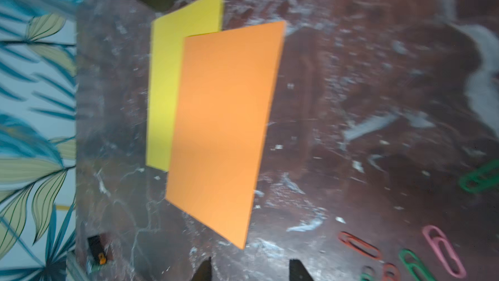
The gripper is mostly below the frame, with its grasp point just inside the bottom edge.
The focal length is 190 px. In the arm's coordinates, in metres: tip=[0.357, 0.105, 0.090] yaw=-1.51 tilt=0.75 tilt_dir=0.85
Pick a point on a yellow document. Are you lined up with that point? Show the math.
Yellow document: at (197, 19)
Where the gripper would land if it went straight down: (303, 229)
Gap right in the picture ≈ -0.132 m
Gap up in the picture ≈ 0.222 m
Picture right, in the arm's axes = (cos(yaw), sin(yaw)) = (cos(-1.51), sin(-1.51)) = (0.061, -0.998)
Picture up, in the arm's axes = (-sin(yaw), cos(yaw)) = (0.998, 0.061)
Move = gap right × picture right + gap up × picture up = -0.132 × (0.061, -0.998) + 0.222 × (0.998, 0.061) = (0.214, 0.145) m
Target = tip + move = (0.357, 0.105) + (0.214, 0.145) = (0.571, 0.250) m
Distance to move = √(0.214² + 0.145²) = 0.258 m
Lined up (within 0.02 m)? 0.258 ≥ 0.02, so no
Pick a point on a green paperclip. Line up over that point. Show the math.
Green paperclip: at (417, 265)
Where the gripper would land if it went straight down: (303, 229)
Gap right in the picture ≈ 0.074 m
Gap up in the picture ≈ -0.008 m
Picture right, in the arm's axes = (cos(yaw), sin(yaw)) = (cos(-1.51), sin(-1.51)) = (0.061, -0.998)
Picture up, in the arm's axes = (-sin(yaw), cos(yaw)) = (0.998, 0.061)
Move = gap right × picture right + gap up × picture up = 0.074 × (0.061, -0.998) + (-0.008) × (0.998, 0.061) = (-0.003, -0.074) m
Target = tip + move = (0.357, 0.105) + (-0.003, -0.074) = (0.354, 0.031) m
Distance to move = √((-0.003)² + (-0.074)²) = 0.074 m
Already lined up (within 0.02 m)? 0.074 ≥ 0.02, so no
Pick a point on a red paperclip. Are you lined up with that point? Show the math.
Red paperclip: at (350, 237)
Where the gripper would land if it went straight down: (303, 229)
Gap right in the picture ≈ 0.036 m
Gap up in the picture ≈ 0.001 m
Picture right, in the arm's axes = (cos(yaw), sin(yaw)) = (cos(-1.51), sin(-1.51)) = (0.061, -0.998)
Picture up, in the arm's axes = (-sin(yaw), cos(yaw)) = (0.998, 0.061)
Move = gap right × picture right + gap up × picture up = 0.036 × (0.061, -0.998) + 0.001 × (0.998, 0.061) = (0.003, -0.036) m
Target = tip + move = (0.357, 0.105) + (0.003, -0.036) = (0.360, 0.069) m
Distance to move = √(0.003² + (-0.036)²) = 0.036 m
Lined up (within 0.02 m)? 0.036 ≥ 0.02, so no
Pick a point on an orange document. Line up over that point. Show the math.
Orange document: at (231, 60)
Where the gripper would land if it went straight down: (303, 229)
Gap right in the picture ≈ -0.078 m
Gap up in the picture ≈ 0.158 m
Picture right, in the arm's axes = (cos(yaw), sin(yaw)) = (cos(-1.51), sin(-1.51)) = (0.061, -0.998)
Picture up, in the arm's axes = (-sin(yaw), cos(yaw)) = (0.998, 0.061)
Move = gap right × picture right + gap up × picture up = -0.078 × (0.061, -0.998) + 0.158 × (0.998, 0.061) = (0.153, 0.087) m
Target = tip + move = (0.357, 0.105) + (0.153, 0.087) = (0.510, 0.192) m
Distance to move = √(0.153² + 0.087²) = 0.176 m
Already lined up (within 0.02 m)? 0.176 ≥ 0.02, so no
